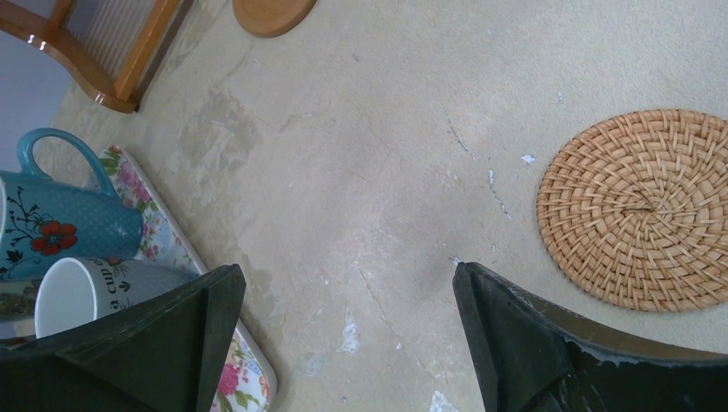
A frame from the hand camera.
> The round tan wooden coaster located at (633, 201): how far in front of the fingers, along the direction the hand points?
4.1 centimeters from the fingertips.
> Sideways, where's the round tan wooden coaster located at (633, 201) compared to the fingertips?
From here, 13.6 centimeters to the right.
